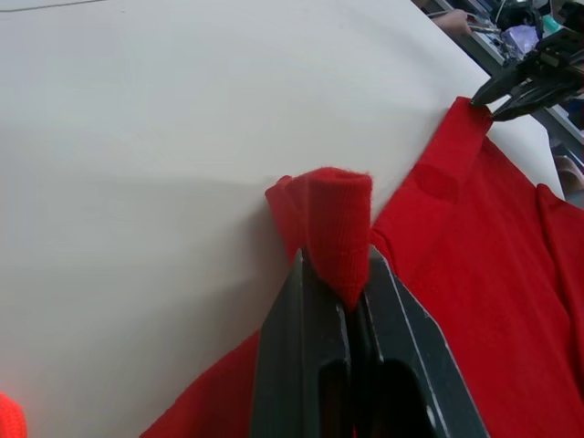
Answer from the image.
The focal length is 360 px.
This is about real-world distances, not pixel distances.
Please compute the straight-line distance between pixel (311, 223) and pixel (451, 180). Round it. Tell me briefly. Best guess: 7 inches.
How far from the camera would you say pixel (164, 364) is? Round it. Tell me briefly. Estimated at 4 inches.
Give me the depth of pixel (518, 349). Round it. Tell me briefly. Roughly 7 inches from the viewpoint.
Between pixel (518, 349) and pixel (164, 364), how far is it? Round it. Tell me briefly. Around 7 inches, point to point.
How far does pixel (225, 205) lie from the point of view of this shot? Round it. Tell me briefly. Around 5 inches.
